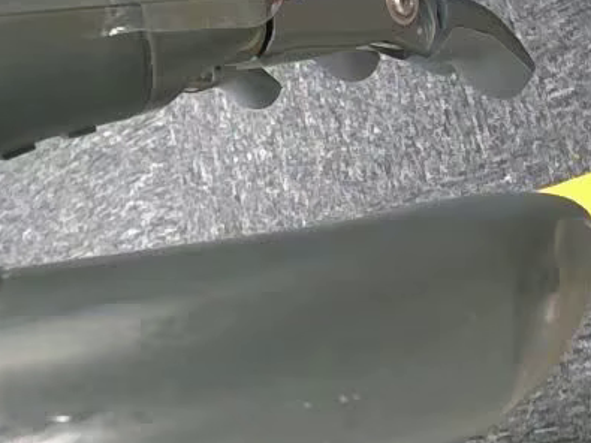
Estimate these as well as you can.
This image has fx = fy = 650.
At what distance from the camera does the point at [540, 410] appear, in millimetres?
approx. 788 millimetres
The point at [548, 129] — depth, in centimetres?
approx. 81.9 centimetres
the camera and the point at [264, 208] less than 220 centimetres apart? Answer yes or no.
yes
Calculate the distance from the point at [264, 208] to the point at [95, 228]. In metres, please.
approx. 0.469 metres
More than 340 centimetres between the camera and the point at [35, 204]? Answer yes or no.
no
